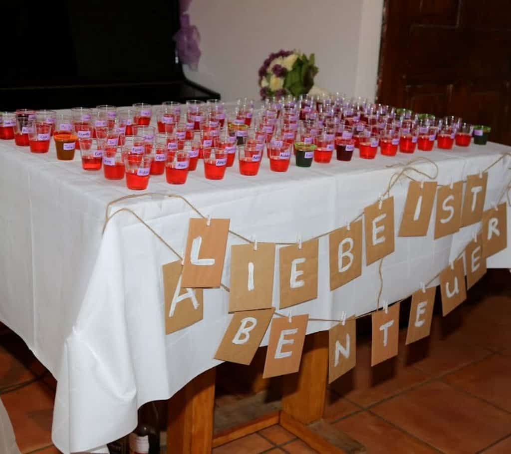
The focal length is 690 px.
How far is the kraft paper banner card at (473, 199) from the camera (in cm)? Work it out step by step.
Edge pixels: (477, 173), (471, 224)
True size ≈ 16.1 cm
Size in pixels = sqrt((477 - 471)^2 + (224 - 173)^2) = 51 px
Distance from the camera = focal length * true size / size in pixels = 690 * 16.1 / 51 = 217.8 cm
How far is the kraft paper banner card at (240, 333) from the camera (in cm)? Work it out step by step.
Edge pixels: (214, 358), (273, 309)
True size ≈ 18.5 cm
Size in pixels = sqrt((273 - 214)^2 + (358 - 309)^2) = 77 px
Distance from the camera = focal length * true size / size in pixels = 690 * 18.5 / 77 = 165.8 cm
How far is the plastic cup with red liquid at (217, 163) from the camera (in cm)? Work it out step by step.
Edge pixels: (215, 147), (215, 180)
True size ≈ 7.8 cm
Size in pixels = 180 - 147 = 33 px
Distance from the camera = focal length * true size / size in pixels = 690 * 7.8 / 33 = 163.1 cm
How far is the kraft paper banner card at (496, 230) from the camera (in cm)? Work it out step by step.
Edge pixels: (494, 207), (494, 255)
True size ≈ 16.1 cm
Size in pixels = 255 - 207 = 48 px
Distance from the camera = focal length * true size / size in pixels = 690 * 16.1 / 48 = 231.4 cm
